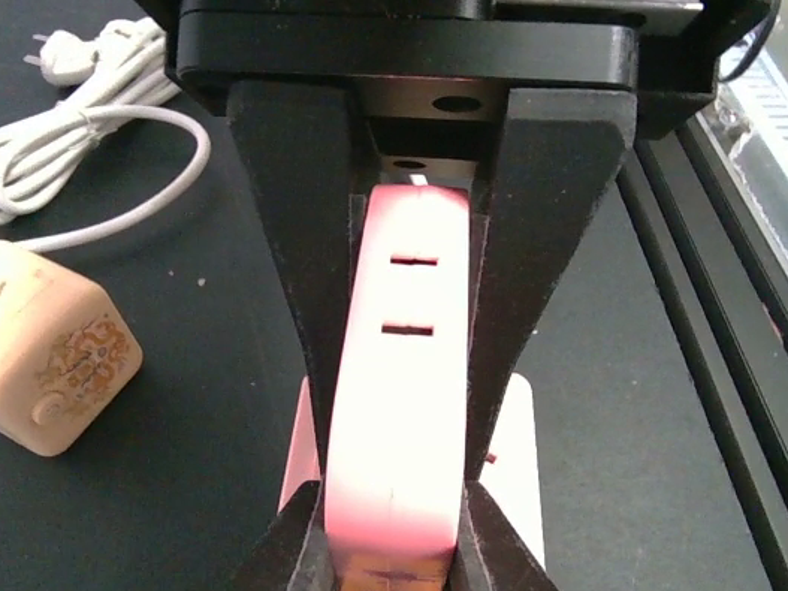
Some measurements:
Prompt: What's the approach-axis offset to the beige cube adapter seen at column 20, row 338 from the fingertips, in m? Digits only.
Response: 0.104

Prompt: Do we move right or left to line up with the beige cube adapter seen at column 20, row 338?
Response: left

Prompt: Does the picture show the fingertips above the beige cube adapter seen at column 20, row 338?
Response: no

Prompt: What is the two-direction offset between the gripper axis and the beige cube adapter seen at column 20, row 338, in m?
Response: left: 0.130, down: 0.024

